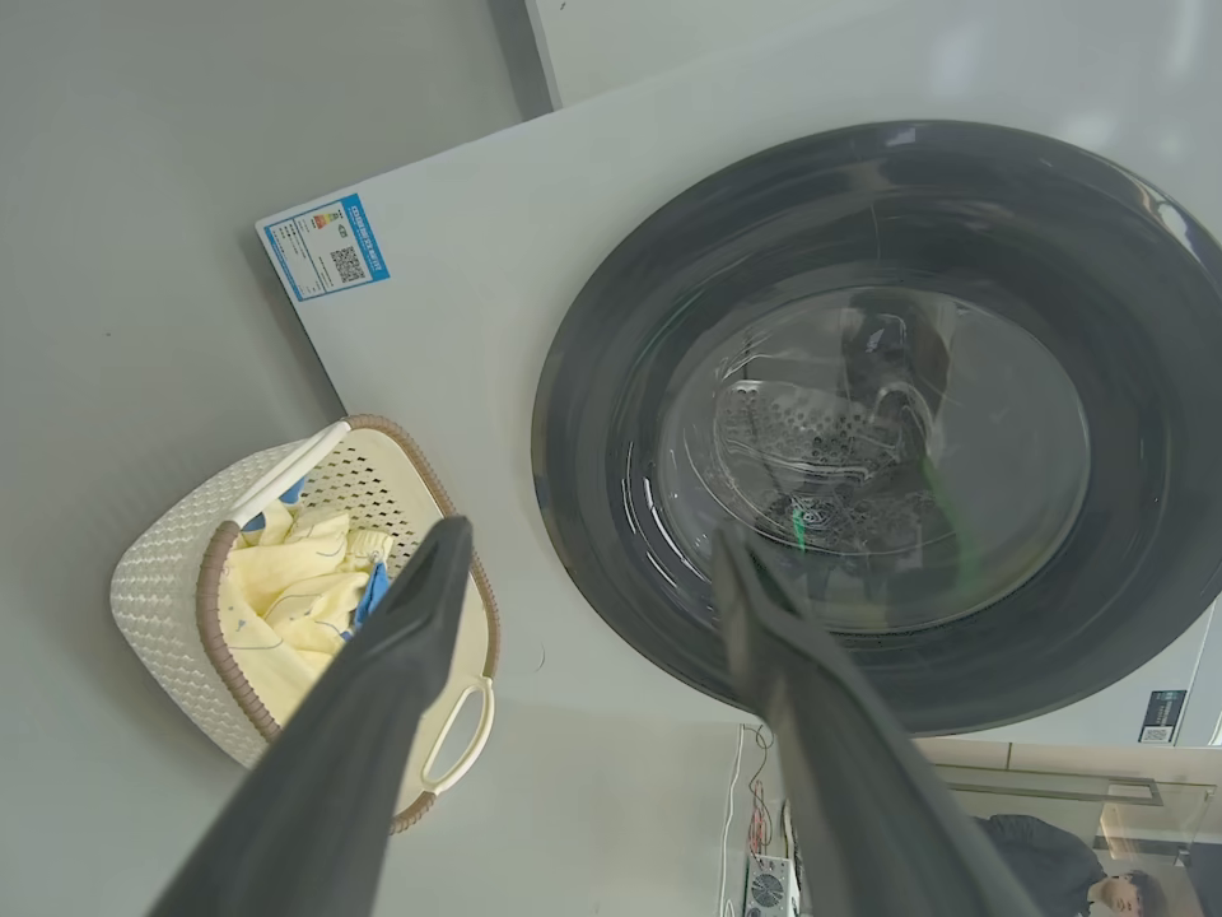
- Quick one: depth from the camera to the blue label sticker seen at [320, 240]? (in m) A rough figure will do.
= 0.50
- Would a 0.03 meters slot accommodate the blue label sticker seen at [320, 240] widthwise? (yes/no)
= No.
